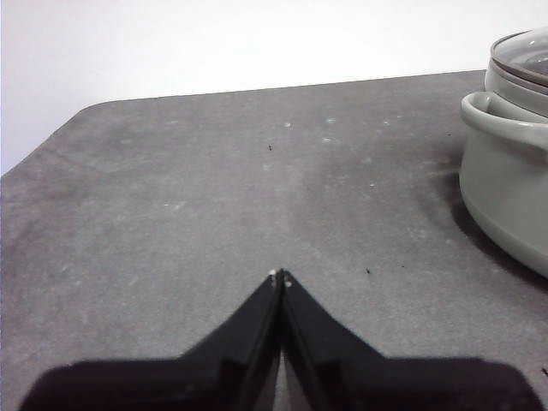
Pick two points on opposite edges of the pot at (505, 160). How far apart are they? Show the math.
Actual size ≈ 17.2 cm
Edges: (503, 38), (503, 248)
Size in pixels = 248 - 38 = 210 px
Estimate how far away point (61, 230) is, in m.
0.389
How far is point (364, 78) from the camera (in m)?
0.763
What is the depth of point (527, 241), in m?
0.263
